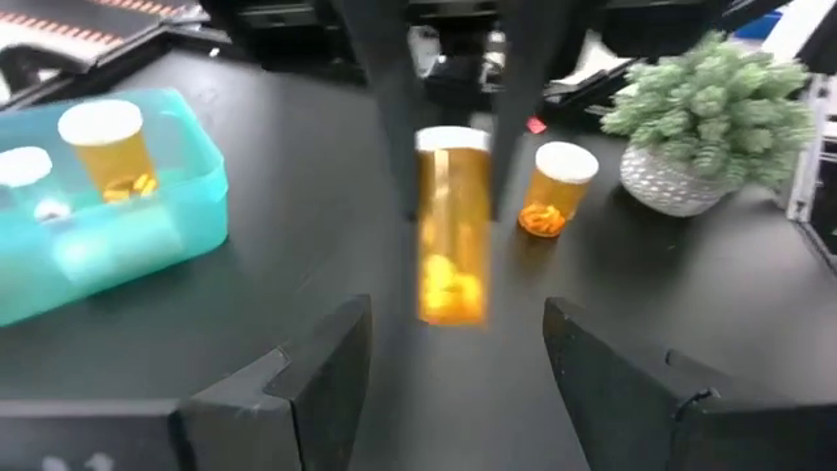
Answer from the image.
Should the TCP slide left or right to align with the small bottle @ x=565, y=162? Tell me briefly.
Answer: Right, no doubt.
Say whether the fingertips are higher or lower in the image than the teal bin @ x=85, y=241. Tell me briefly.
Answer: In the image, the fingertips appear lower than the teal bin @ x=85, y=241.
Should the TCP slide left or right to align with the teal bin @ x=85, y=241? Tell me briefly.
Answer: Left, no doubt.
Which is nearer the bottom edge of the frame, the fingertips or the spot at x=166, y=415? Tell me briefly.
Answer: The spot at x=166, y=415 is closer to the bottom edge than the fingertips.
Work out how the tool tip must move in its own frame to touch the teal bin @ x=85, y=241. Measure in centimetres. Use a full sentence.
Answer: It's 19.9 cm to the left, 2.6 cm down and 12.3 cm forward.
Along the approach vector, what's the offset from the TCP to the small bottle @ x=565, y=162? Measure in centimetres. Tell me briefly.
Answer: 22.1 cm in the pointing direction.
